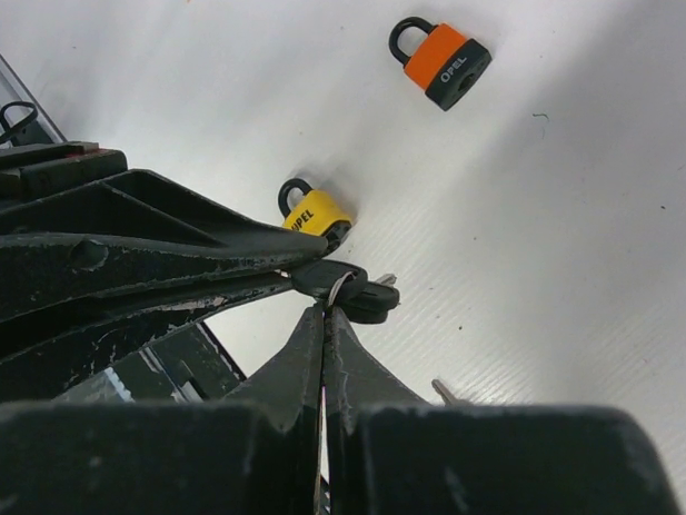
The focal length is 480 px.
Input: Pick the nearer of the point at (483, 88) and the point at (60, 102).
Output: That would be the point at (483, 88).
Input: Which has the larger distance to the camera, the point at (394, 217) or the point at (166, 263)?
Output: The point at (394, 217) sits farther back.
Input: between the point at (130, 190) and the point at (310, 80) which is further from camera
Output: Probably the point at (310, 80).
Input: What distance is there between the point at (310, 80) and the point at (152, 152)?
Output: 7.0 inches
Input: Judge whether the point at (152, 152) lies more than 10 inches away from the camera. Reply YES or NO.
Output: YES
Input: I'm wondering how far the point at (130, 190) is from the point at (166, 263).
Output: Straight line: 2.0 inches.
